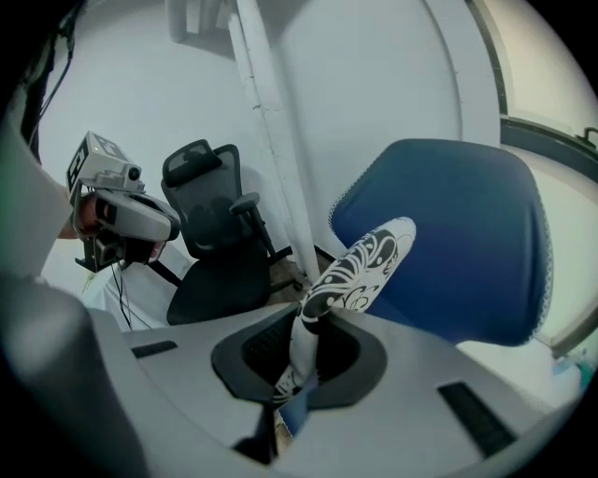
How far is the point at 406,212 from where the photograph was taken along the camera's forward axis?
0.228 m

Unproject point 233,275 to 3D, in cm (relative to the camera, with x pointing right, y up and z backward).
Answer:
(-30.1, -17.6, -56.7)

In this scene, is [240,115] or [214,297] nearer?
[214,297]

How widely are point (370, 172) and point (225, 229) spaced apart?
772 millimetres

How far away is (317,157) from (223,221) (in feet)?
2.051

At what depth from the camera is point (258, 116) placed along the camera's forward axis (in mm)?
508

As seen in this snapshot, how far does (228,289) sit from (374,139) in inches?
30.37

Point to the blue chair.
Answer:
(458, 244)

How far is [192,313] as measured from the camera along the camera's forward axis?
0.425 meters

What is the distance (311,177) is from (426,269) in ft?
2.386

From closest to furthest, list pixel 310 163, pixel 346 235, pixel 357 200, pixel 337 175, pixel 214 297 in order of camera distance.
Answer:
pixel 357 200, pixel 346 235, pixel 214 297, pixel 337 175, pixel 310 163

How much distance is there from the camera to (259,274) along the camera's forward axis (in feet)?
1.783

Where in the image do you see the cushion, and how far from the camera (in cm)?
(360, 266), 8.5 cm

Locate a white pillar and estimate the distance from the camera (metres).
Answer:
(272, 141), 0.511 metres

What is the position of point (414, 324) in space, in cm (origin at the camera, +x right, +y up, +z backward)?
(25.4, -20.1, -23.7)

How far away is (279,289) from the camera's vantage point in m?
1.035

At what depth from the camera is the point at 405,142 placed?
213 mm

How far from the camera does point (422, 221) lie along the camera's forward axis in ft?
0.669

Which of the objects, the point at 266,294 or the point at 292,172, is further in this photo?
the point at 292,172

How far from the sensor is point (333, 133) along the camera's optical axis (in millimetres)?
521
